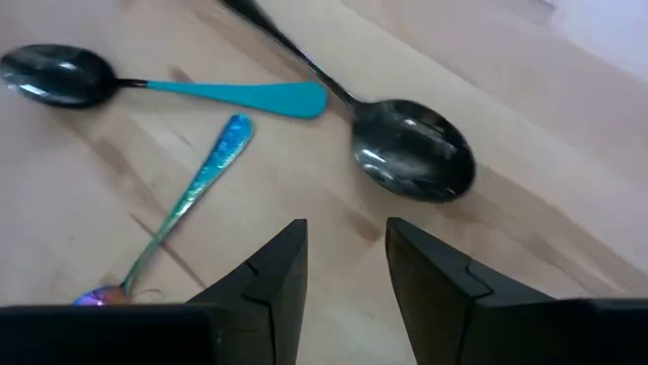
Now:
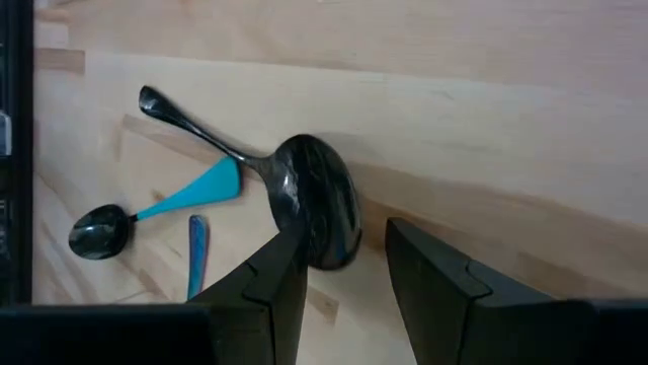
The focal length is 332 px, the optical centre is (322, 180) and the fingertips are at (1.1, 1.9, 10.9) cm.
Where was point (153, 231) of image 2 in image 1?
[152, 107]
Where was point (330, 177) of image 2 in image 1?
[453, 151]
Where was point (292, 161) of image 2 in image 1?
[411, 121]
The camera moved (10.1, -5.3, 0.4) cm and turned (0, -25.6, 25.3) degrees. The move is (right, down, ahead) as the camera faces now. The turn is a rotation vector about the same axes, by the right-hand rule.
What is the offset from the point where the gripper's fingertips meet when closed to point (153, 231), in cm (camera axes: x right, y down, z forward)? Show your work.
Same point in image 1: (152, 107)
Lens distortion: small
Without the rotation = (152, 107) rotated by (0, 25.6, -25.3) degrees = (297, 156)
Shift in x = 297 - 153 = 144 px
Pixels from centre = 297 - 322 = -25 px
Depth = (focal length * move right - pixels from centre * move ahead) / shift = (332 * 10.1 - (-25) * 0.4) / 144 = (3353.2 - (-10)) / 144 = 3363.2 / 144 = 23.4 cm
Right of the camera = (x - centre x) * depth / focal length = (153 - 322) * 23.4 / 332 = -11.9 cm
Down from the camera = (y - centre y) * depth / focal length = (231 - 180) * 23.4 / 332 = 3.6 cm
Offset = (right, down, depth) - fingertips = (-11.9, 3.6, 23.4) - (1.1, 1.9, 10.9) = (-13.0, 1.7, 12.5) cm
Would the fingertips close on that exact spot? no
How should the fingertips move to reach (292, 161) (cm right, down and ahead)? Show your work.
Same point in image 1: (411, 121)
Lens distortion: small
Without the rotation = (411, 121) rotated by (0, 25.6, -25.3) degrees = (553, 29)
Shift in x = 553 - 292 = 261 px
Pixels from centre = 553 - 322 = 231 px
Depth = (focal length * move right - pixels from centre * move ahead) / shift = (332 * 10.1 - 231 * 0.4) / 261 = (3353.2 - 92.4) / 261 = 3260.8 / 261 = 12.5 cm
Right of the camera = (x - centre x) * depth / focal length = (292 - 322) * 12.5 / 332 = -1.1 cm
Down from the camera = (y - centre y) * depth / focal length = (161 - 180) * 12.5 / 332 = -0.7 cm
Offset = (right, down, depth) - fingertips = (-1.1, -0.7, 12.5) - (1.1, 1.9, 10.9) = (-2.2, -2.6, 1.6) cm
Would the fingertips close on that exact spot? no
